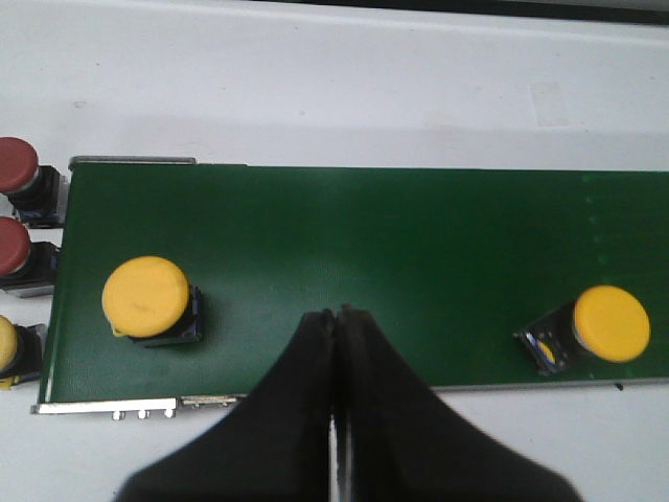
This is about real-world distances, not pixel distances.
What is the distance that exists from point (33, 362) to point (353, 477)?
0.307 meters

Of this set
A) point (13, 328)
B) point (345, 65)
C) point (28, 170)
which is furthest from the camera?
point (345, 65)

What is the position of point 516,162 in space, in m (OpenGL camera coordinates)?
(0.158, 0.056, -0.447)

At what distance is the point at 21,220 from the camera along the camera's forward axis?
1.196 feet

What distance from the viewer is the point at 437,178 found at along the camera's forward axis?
0.354 meters

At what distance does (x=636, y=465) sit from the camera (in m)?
0.373

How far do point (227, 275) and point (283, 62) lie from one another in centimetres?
22.6

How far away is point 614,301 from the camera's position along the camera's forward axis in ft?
0.908

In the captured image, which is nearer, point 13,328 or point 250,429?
point 250,429

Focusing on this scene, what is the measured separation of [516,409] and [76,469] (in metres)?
0.303

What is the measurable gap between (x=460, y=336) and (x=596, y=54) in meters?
0.344

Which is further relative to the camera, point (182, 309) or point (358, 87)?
point (358, 87)

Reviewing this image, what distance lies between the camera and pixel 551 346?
302mm

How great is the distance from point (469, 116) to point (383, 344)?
395 millimetres

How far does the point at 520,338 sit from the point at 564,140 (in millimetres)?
223

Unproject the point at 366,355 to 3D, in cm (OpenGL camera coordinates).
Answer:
(0.6, -2.3, -9.4)

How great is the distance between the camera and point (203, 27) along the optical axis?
0.459 meters

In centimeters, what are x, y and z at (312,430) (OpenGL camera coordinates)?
(-0.3, -2.8, -7.1)

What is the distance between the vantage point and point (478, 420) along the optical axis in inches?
14.61

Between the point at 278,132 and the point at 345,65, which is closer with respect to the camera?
the point at 278,132

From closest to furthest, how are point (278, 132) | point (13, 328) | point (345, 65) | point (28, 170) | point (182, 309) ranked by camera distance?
point (182, 309) → point (13, 328) → point (28, 170) → point (278, 132) → point (345, 65)

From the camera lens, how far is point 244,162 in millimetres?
417

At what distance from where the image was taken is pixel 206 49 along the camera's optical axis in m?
0.451
